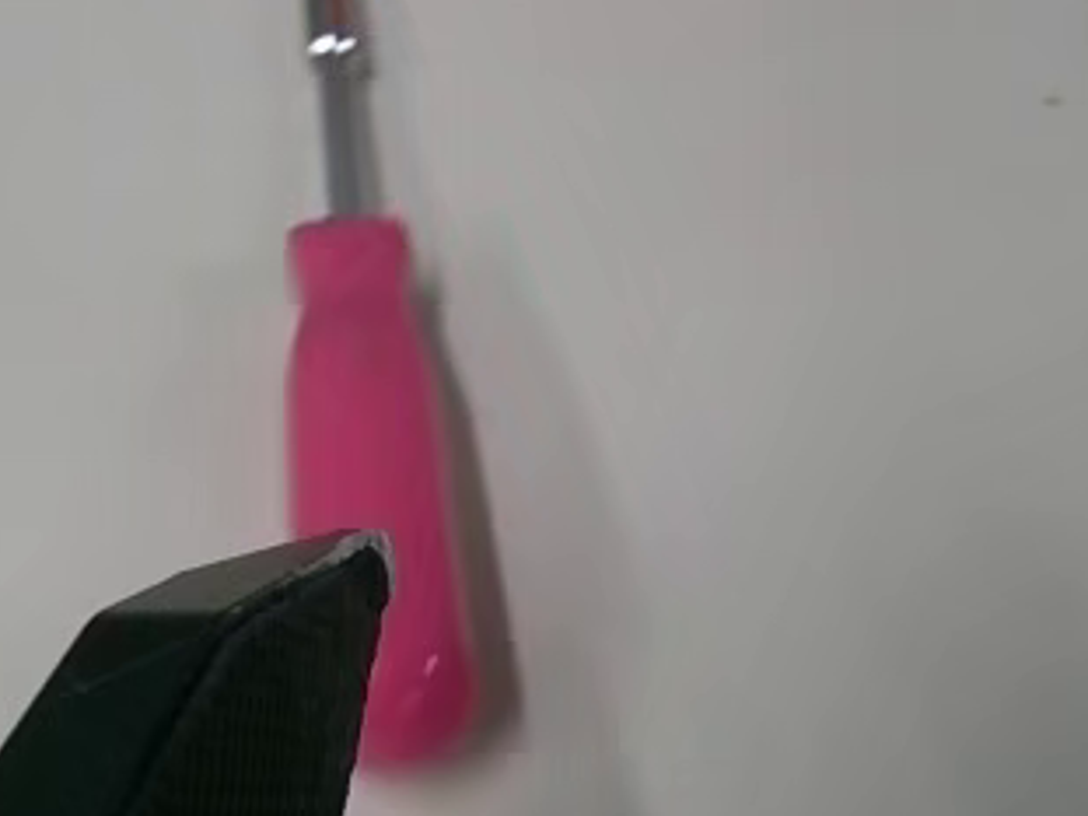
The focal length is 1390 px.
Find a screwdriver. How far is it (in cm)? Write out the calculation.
Location: (362, 383)
Edge pixels: (289, 368), (428, 351)
Size in the image = √((428 - 289)² + (368 - 351)²) = 140 px
Physical size ≈ 1.8 cm
Depth = focal length · physical size / size in the image = 1390 · 1.8 / 140 = 17.9 cm
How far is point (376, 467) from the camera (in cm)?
17.2
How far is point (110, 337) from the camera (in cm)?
20.2
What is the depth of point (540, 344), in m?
0.210
